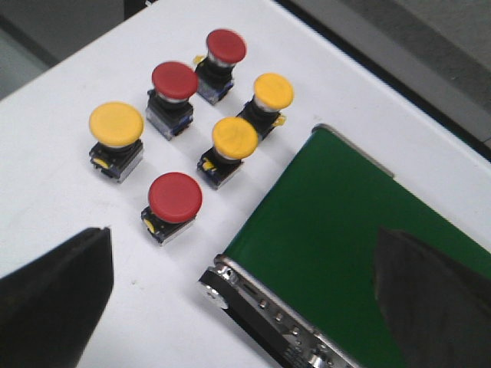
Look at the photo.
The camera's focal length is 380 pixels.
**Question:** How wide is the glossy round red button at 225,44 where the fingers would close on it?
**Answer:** 35 millimetres

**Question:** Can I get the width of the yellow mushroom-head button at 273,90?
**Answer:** 36 millimetres

